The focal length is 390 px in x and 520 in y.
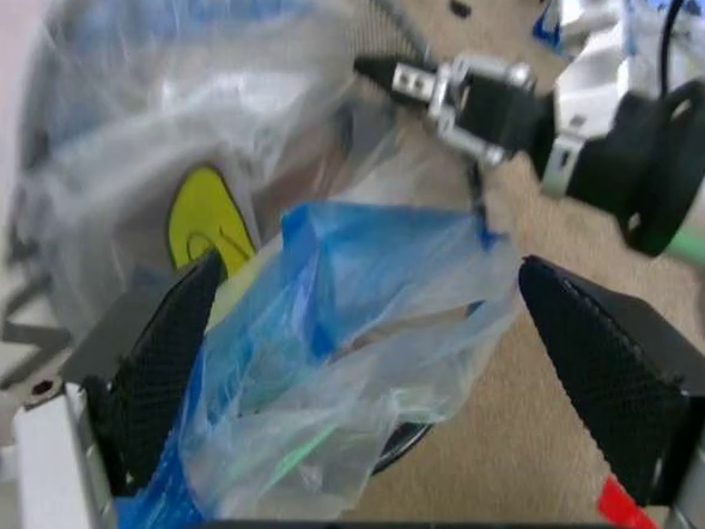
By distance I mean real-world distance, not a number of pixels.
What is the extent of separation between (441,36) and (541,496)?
2.439 feet

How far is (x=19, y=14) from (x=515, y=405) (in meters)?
0.675

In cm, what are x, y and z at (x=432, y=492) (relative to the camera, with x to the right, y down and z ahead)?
(10.7, 22.8, 52.1)

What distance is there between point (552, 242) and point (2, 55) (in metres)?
0.791

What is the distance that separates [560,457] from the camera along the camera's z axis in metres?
0.577

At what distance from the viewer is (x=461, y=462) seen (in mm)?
543

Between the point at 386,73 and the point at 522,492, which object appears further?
the point at 522,492

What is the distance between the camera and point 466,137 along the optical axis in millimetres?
255

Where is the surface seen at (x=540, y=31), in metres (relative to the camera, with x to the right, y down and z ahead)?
(0.457, -0.425, 0.961)

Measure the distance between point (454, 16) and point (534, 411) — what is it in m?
0.719

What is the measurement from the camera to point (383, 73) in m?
0.274

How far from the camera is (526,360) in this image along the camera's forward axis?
623 mm

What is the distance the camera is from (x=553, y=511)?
0.544 meters

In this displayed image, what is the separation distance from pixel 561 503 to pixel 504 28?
31.89 inches

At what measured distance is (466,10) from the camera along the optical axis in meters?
0.977

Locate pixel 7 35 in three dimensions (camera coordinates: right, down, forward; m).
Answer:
(-0.298, -0.149, 0.324)

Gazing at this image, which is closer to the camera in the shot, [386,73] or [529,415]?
[386,73]

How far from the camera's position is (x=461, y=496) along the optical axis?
52.6 centimetres

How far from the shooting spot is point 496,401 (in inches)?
23.09

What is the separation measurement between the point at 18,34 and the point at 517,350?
68.0 cm
